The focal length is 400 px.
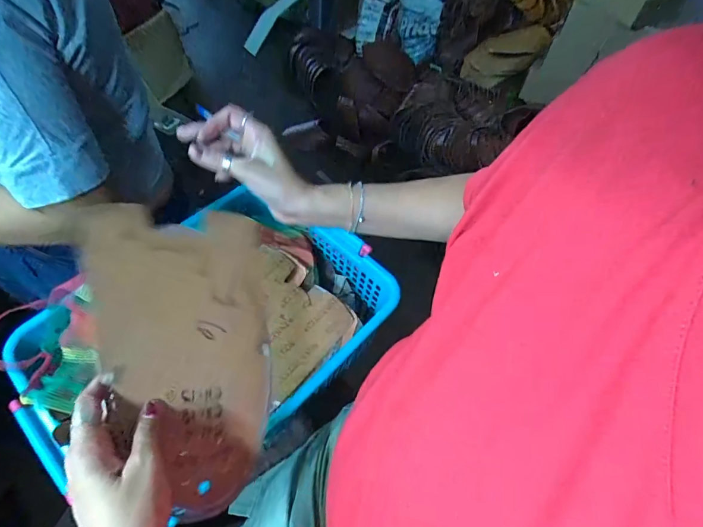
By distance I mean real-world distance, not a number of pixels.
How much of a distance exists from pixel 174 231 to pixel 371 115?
5.084 ft

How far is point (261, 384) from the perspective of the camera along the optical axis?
1.274ft

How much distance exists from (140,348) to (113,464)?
10.0cm

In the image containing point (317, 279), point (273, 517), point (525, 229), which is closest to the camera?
point (525, 229)

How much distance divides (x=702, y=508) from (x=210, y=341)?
1.150 ft

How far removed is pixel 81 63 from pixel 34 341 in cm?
34.6

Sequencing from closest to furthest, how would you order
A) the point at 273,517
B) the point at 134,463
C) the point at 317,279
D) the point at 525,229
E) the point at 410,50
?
the point at 525,229, the point at 134,463, the point at 273,517, the point at 317,279, the point at 410,50

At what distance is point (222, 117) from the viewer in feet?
1.360

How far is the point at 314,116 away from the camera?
182.9 centimetres

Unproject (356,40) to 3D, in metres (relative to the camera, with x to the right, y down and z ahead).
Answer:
(0.026, -1.086, 1.966)

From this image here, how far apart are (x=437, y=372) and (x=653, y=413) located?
0.310 ft

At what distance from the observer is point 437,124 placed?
4.202ft

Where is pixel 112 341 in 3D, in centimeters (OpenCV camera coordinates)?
(-20.0, 6.5, 33.6)

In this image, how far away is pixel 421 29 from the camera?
1650 millimetres

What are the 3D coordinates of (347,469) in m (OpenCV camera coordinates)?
(-0.003, 0.166, 0.326)

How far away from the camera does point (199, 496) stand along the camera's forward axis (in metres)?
0.332

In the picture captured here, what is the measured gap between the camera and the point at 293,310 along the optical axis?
1.782 ft

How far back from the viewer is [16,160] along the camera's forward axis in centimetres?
40.8

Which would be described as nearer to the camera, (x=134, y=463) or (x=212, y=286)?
(x=134, y=463)

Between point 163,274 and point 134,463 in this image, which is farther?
point 163,274

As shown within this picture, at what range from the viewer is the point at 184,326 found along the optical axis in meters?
0.375

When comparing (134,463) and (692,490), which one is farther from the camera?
(134,463)

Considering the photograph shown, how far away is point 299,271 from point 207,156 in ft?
0.715
